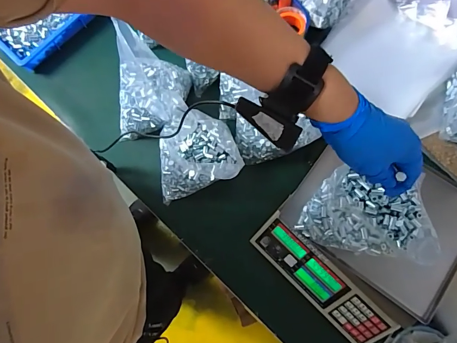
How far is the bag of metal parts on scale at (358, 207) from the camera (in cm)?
52.8
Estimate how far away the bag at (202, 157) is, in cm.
69.1
